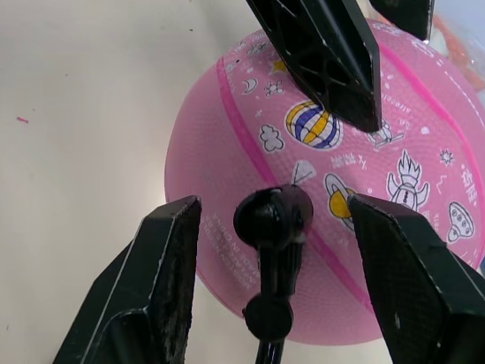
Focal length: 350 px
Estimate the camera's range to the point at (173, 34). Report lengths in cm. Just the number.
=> 30.3
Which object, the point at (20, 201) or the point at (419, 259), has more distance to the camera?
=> point at (20, 201)
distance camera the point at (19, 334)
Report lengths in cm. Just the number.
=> 16.5
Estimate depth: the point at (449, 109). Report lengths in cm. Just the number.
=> 12.3
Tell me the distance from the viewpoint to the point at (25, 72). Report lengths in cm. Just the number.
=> 21.9
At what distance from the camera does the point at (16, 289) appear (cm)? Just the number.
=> 17.2
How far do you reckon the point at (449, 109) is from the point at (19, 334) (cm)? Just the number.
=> 21.6
